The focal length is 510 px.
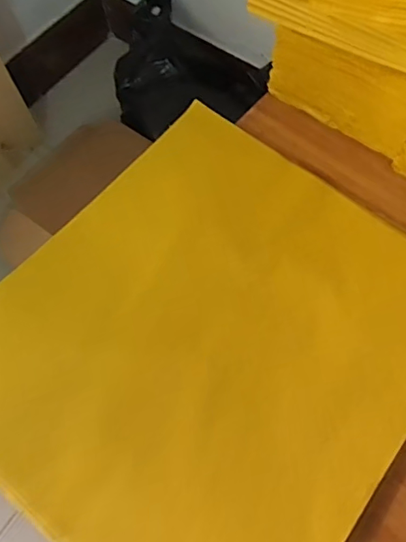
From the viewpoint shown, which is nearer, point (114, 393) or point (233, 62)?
point (114, 393)

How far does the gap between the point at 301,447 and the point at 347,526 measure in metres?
0.053

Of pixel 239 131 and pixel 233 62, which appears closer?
pixel 239 131

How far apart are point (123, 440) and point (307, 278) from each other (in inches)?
7.11

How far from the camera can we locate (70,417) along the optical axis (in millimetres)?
356

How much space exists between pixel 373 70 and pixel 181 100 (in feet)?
1.913

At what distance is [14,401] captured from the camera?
35.5cm

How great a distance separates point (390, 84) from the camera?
38.9cm

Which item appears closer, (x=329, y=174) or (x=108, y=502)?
(x=108, y=502)

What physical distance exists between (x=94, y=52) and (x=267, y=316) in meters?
0.929

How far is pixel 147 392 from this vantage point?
0.368 metres

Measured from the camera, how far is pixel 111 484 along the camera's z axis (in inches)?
13.51

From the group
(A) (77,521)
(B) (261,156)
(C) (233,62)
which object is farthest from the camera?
(C) (233,62)

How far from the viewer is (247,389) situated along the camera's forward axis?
0.371 m

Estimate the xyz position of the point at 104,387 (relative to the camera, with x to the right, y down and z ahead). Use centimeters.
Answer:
(-6.7, 8.0, 36.7)

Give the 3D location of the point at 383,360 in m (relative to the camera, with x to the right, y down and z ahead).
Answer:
(0.134, 0.066, 0.373)

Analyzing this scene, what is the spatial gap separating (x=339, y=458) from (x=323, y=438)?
16 millimetres

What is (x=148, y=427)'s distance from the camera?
357 millimetres

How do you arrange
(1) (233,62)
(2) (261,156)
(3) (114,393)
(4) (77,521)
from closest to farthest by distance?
(4) (77,521) → (3) (114,393) → (2) (261,156) → (1) (233,62)

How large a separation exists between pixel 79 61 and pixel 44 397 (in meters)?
0.938

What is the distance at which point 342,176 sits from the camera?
1.486 ft

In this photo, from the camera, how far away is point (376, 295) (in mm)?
392

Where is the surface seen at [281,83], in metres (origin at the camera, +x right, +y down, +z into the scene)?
(0.075, -0.178, 0.466)
